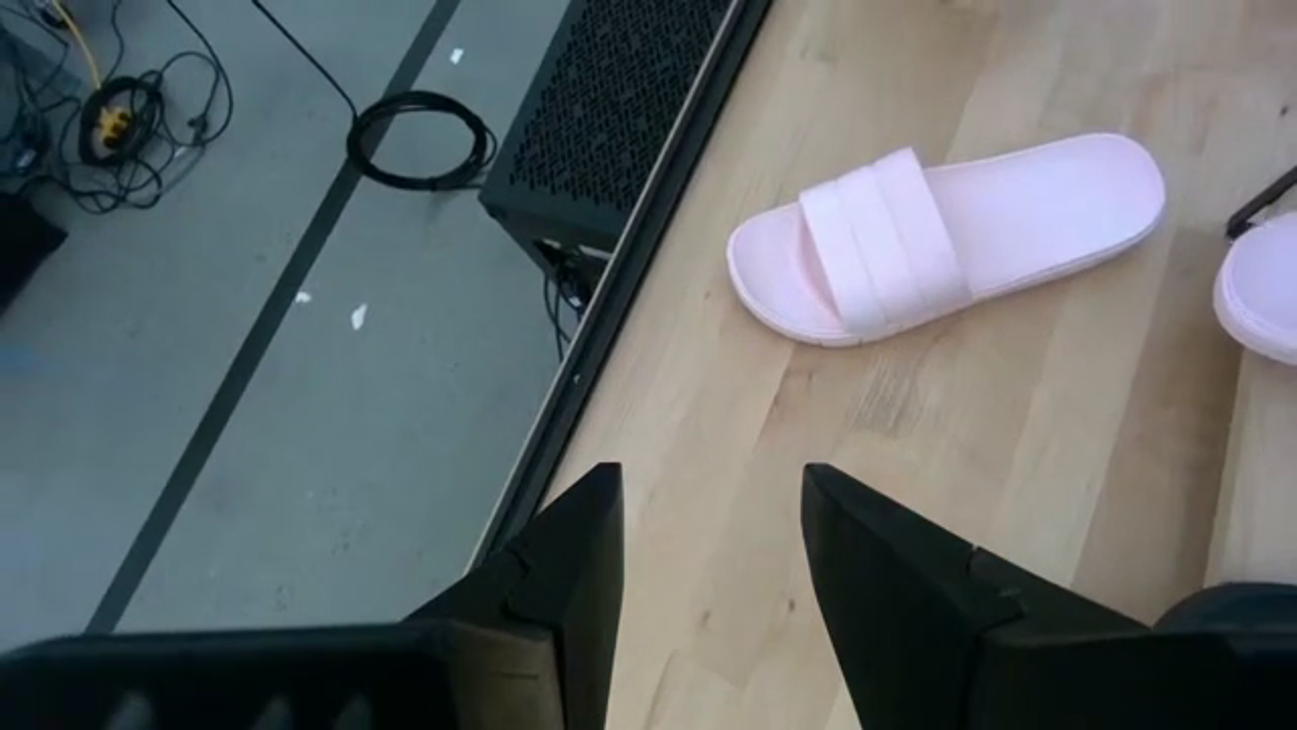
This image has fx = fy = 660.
* **the pink slide at (902, 242) longest dimension (cm):** 24.7
* **the pink slide at (902, 242) z distance from camera (cm):** 36.5
